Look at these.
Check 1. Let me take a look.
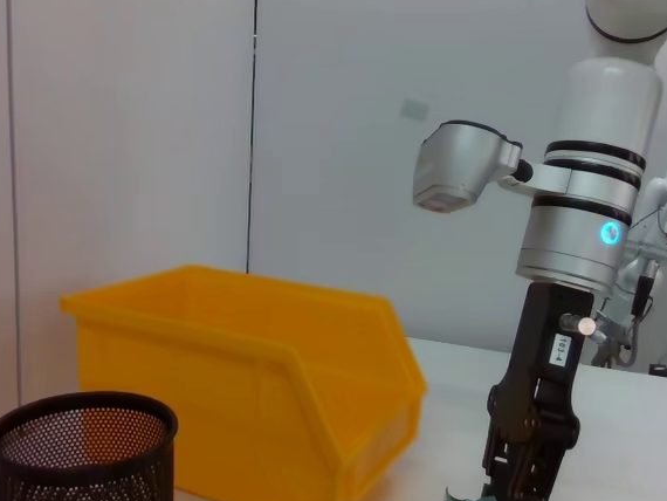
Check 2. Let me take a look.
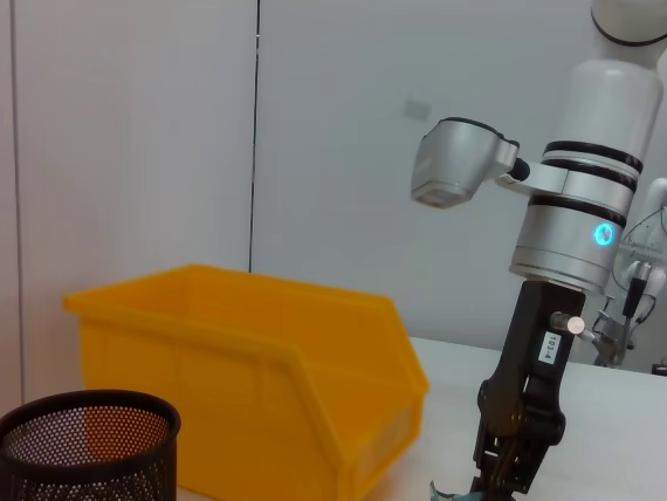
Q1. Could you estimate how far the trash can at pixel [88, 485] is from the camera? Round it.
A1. The range from the camera to the trash can at pixel [88, 485] is 29 cm.

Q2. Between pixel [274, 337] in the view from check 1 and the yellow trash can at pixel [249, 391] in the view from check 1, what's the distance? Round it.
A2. From pixel [274, 337] in the view from check 1 to the yellow trash can at pixel [249, 391] in the view from check 1 it is 13 cm.

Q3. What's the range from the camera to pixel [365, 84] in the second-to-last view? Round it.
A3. Pixel [365, 84] in the second-to-last view lies at roughly 82 cm from the camera.

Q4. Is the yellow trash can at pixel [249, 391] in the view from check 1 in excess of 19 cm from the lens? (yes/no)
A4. Yes.

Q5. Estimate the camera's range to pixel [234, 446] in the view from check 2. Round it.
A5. Pixel [234, 446] in the view from check 2 lies at roughly 44 cm from the camera.

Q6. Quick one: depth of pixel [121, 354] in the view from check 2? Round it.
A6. Relative to the camera, pixel [121, 354] in the view from check 2 sits at a depth of 46 cm.

